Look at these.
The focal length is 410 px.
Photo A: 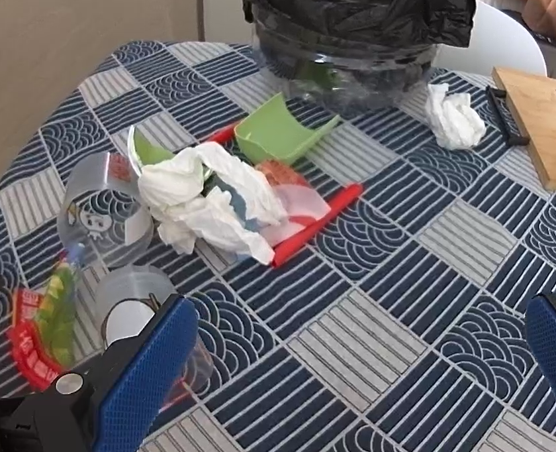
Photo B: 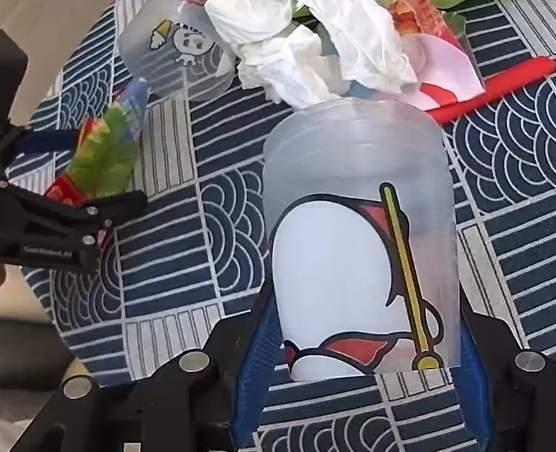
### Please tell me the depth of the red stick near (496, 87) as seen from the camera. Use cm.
Around 18.5 cm.

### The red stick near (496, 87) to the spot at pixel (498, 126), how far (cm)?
Best guess: 2.2 cm.

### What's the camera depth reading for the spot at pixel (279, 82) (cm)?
Maybe 19.1 cm.

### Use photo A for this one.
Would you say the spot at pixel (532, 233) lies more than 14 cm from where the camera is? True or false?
True

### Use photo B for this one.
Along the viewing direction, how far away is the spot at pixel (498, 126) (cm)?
It's roughly 18.9 cm from the lens.

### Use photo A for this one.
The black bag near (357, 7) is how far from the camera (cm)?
Somewhere near 32.6 cm.

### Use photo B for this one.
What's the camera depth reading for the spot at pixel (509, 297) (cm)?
Its depth is about 17.1 cm.

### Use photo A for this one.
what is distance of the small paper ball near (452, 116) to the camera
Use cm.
The depth is 38.4 cm.

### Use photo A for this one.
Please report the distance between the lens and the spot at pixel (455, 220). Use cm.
35.2 cm, roughly.

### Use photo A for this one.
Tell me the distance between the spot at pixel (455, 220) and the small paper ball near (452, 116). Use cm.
Looks like 11.5 cm.

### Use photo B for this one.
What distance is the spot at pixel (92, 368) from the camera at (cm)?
That's 25.2 cm.

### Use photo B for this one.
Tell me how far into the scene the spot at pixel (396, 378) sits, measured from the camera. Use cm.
I'd say 18.4 cm.

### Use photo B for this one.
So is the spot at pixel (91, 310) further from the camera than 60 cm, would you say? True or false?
False

